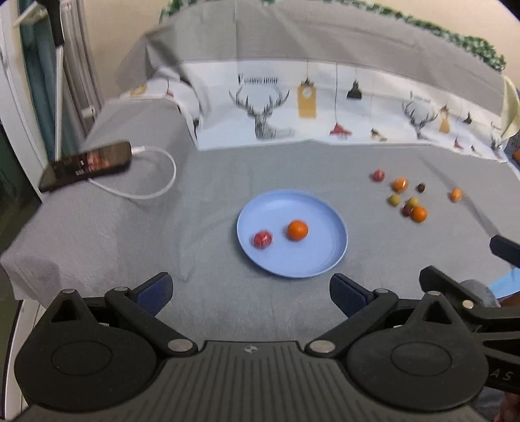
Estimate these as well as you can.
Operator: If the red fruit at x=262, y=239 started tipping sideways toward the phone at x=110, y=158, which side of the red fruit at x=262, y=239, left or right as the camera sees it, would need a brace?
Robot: left
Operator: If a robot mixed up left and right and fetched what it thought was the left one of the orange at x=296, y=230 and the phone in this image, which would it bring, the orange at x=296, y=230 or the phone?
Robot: the orange
